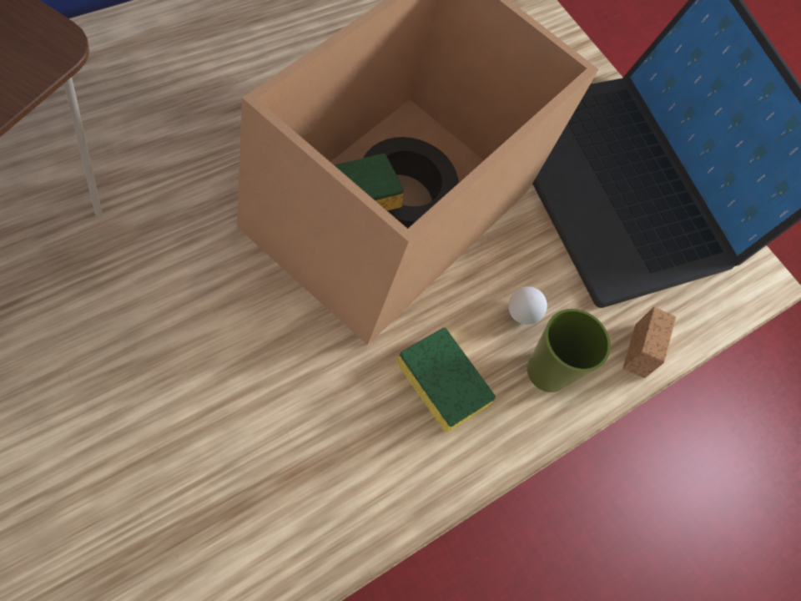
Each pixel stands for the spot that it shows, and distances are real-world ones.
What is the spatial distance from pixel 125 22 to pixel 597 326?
2.234 ft

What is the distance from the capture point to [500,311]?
3.109 ft

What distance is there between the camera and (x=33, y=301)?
84.6 centimetres

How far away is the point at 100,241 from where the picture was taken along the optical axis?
89.0 centimetres

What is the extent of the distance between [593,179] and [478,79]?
0.207m

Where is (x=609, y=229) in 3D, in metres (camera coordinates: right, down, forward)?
(0.255, -0.086, 1.016)

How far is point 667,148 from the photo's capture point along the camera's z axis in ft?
3.584

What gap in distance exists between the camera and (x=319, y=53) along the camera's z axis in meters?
0.778

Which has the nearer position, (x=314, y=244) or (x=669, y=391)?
(x=314, y=244)

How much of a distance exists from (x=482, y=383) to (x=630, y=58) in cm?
149.1

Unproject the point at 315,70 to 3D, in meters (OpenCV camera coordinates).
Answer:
(-0.081, -0.220, 0.794)

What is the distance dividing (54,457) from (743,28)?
0.885 m

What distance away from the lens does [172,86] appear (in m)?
0.999

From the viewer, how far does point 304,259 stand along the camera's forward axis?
0.866 meters

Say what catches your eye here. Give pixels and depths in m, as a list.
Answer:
- sponge (445, 379): 0.868 m
- laptop (679, 159): 1.078 m

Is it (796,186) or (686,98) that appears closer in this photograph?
(796,186)

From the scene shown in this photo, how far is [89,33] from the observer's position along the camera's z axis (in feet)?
3.316
